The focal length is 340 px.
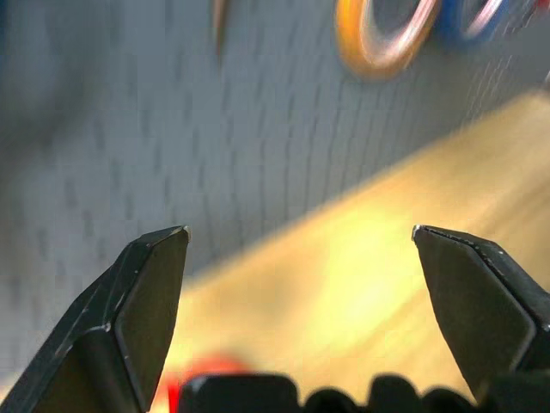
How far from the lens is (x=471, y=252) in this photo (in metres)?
0.08

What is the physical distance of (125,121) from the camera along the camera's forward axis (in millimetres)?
175

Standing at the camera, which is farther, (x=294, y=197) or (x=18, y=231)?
(x=294, y=197)

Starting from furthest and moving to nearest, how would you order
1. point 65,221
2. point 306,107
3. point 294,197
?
1. point 294,197
2. point 306,107
3. point 65,221

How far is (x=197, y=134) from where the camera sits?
20.6cm

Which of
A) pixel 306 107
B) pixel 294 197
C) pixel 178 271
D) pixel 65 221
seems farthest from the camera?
pixel 294 197

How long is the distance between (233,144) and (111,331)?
17.9cm

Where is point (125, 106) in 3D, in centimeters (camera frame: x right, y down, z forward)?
(-7.5, -5.2, 17.0)

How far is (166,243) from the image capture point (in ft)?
0.29

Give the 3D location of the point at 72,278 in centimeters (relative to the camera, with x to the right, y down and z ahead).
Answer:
(-13.0, 4.5, 21.6)

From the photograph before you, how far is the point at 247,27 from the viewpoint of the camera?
186mm

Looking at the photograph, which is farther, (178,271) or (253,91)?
(253,91)

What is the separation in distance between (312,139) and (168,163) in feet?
0.40

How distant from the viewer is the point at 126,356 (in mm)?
64

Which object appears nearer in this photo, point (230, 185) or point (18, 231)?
point (18, 231)

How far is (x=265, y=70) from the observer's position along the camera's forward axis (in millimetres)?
208

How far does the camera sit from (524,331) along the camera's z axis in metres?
0.06

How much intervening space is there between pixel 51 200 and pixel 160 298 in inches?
5.39

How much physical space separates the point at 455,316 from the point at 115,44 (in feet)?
0.56

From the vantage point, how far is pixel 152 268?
0.253ft

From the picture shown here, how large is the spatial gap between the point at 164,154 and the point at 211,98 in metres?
0.04

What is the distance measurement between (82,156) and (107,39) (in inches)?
2.34

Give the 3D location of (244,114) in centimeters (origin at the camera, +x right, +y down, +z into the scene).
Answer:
(-1.9, -6.1, 21.8)
